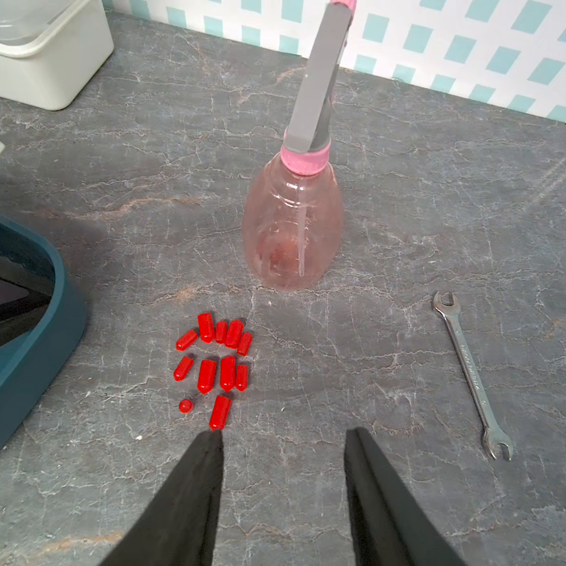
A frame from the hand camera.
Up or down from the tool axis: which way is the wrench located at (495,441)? You'd move down.
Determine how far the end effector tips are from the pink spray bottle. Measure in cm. About 16 cm from the pink spray bottle.
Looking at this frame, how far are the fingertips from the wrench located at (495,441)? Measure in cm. Distance is 25 cm.
